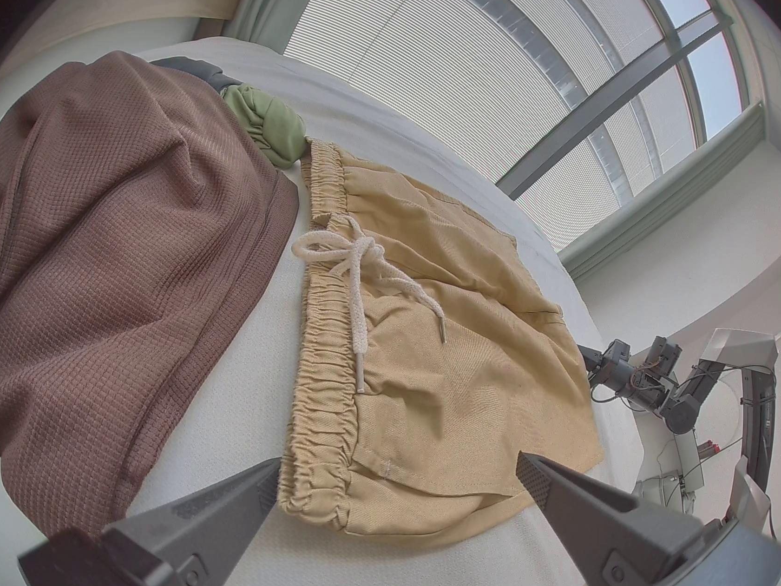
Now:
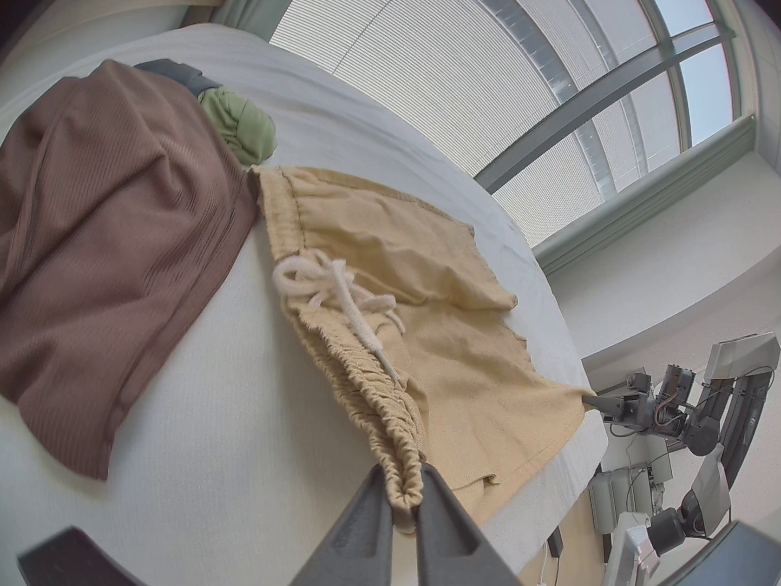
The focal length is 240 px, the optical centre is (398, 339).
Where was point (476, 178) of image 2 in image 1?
[498, 186]
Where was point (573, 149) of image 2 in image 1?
[586, 152]
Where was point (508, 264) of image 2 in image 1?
[543, 271]
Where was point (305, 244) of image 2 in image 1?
moved
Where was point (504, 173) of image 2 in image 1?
[522, 181]
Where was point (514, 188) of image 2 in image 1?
[533, 196]
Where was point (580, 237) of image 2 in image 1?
[604, 240]
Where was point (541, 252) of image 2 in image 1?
[566, 258]
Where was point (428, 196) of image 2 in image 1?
[463, 202]
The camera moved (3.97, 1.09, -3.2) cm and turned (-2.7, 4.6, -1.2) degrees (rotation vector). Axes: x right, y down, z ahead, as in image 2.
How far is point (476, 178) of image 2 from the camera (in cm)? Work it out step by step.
In image 1: (498, 186)
Lens distortion: too large to triangulate
Estimated depth: about 126.3 cm
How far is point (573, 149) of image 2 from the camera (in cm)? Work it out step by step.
In image 1: (586, 152)
Lens distortion: too large to triangulate
Estimated depth: about 99.6 cm
